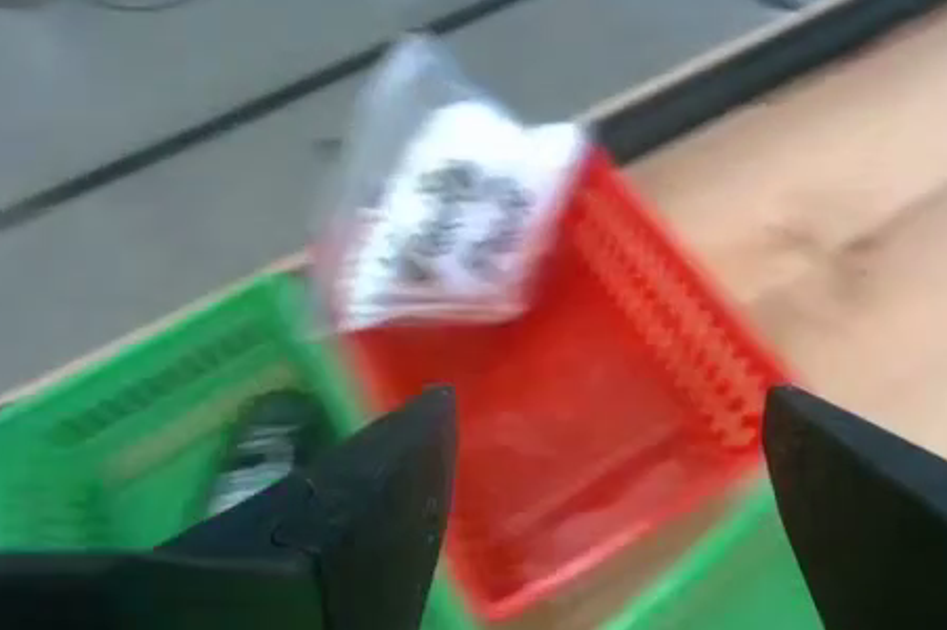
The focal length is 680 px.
The remaining forward travel before the fingers are even with the green bin at (x=116, y=433) is 4 inches.
Before approaching the green bin at (x=116, y=433), the arm must first move 7 inches to the left and 3 inches down.
Along the tool axis, the red bin at (x=620, y=402) sits beyond the tool tip by 5 inches.
The left/right gap between the gripper fingers and the white printed packet at (x=442, y=213) measures 2 inches to the left.
